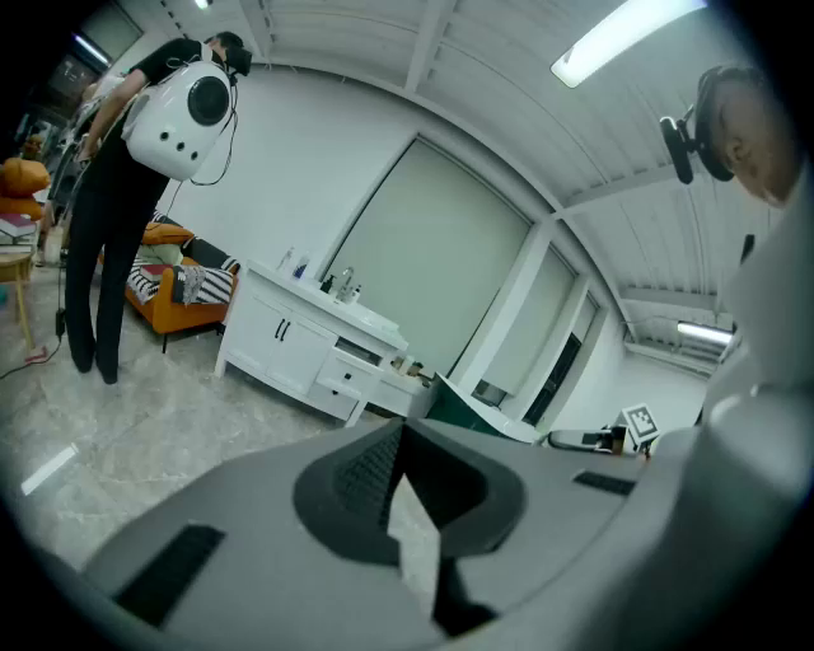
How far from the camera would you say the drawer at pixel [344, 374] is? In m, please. 0.929
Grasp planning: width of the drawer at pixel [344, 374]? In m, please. 0.273
